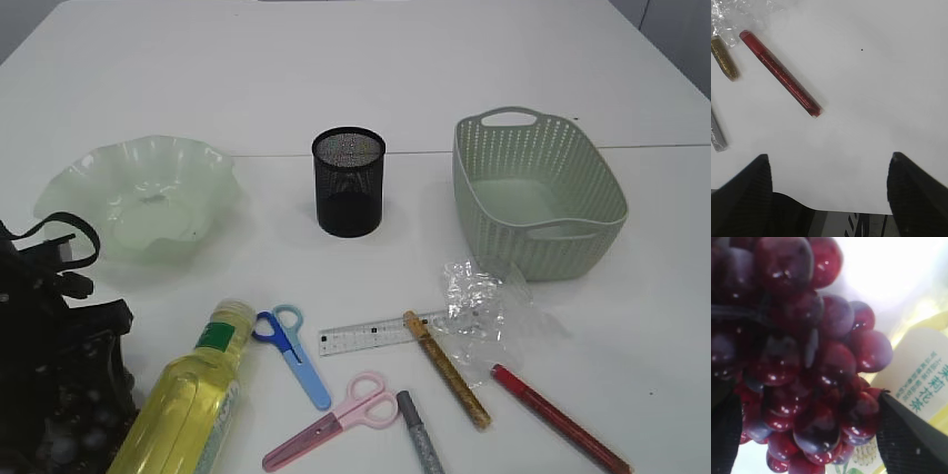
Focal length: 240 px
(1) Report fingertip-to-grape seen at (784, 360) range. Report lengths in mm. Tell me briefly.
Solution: Distance is 49 mm.
